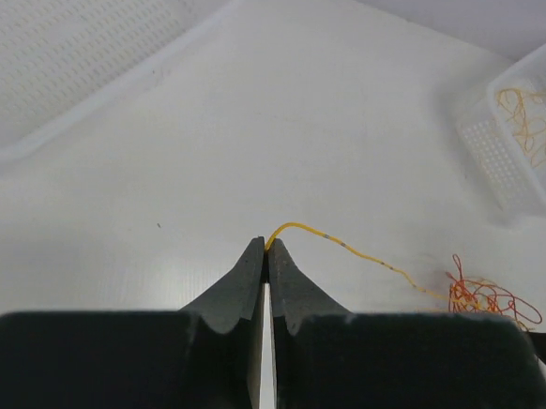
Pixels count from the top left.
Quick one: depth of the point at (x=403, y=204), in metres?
0.590 metres from the camera.
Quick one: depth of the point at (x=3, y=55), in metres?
0.412 metres from the camera.
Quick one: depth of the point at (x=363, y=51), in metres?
0.628 metres from the camera.
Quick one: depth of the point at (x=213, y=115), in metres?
0.493 metres from the camera.
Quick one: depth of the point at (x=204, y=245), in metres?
0.454 metres from the camera.
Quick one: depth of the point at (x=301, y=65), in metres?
0.570 metres from the camera.
